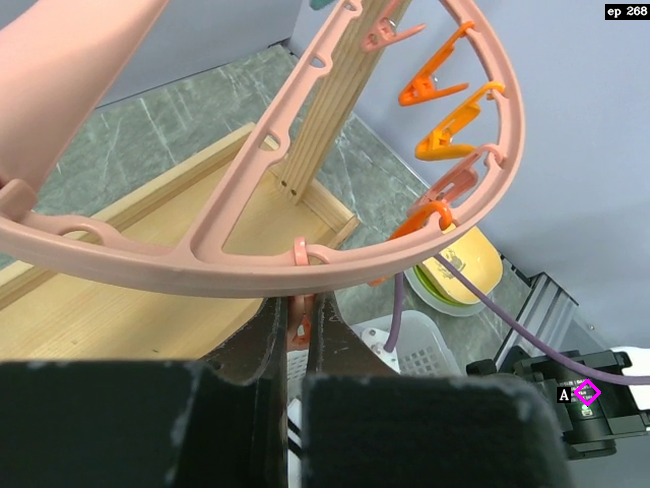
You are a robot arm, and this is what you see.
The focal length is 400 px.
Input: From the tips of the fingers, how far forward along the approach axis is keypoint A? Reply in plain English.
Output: Approximately 1.5 in.
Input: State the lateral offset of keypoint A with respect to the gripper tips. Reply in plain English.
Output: 8.9 in to the right, more or less.
